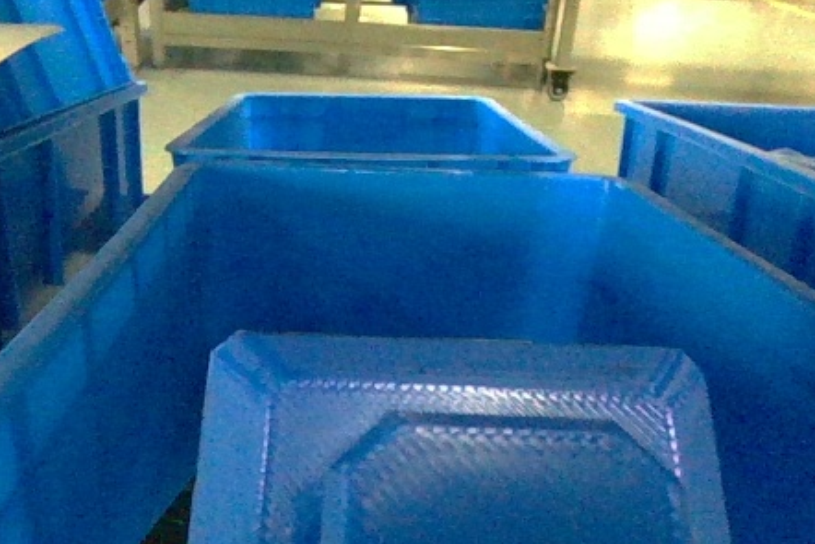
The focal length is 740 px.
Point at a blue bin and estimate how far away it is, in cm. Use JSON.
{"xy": [323, 130], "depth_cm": 96.1}
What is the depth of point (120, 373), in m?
0.325
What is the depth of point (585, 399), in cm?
6.6
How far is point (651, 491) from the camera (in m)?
0.064
